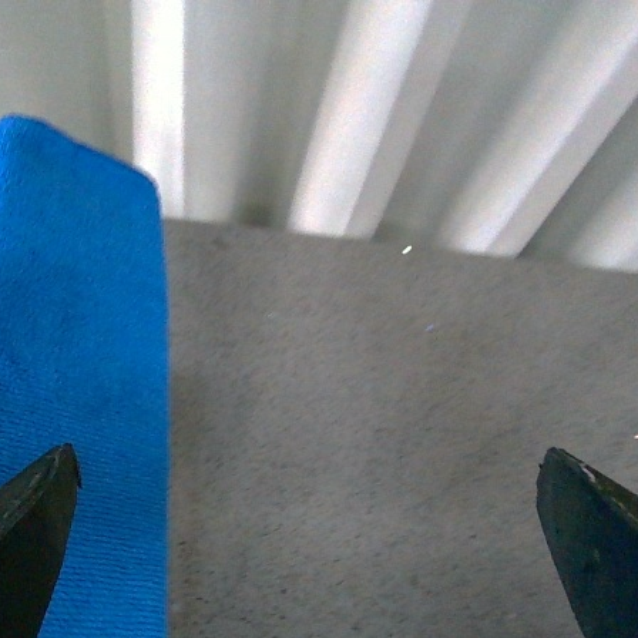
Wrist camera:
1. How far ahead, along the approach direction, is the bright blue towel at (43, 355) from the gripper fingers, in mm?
Roughly 121 mm ahead of the tips.
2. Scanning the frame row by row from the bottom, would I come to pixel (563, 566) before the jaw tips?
Yes.
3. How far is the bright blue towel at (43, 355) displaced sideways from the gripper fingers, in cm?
It comes to 9.2 cm left.
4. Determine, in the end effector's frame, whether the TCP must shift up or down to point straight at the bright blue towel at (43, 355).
It's down.
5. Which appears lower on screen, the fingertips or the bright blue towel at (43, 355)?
In the camera image, the fingertips appear lower than the bright blue towel at (43, 355).
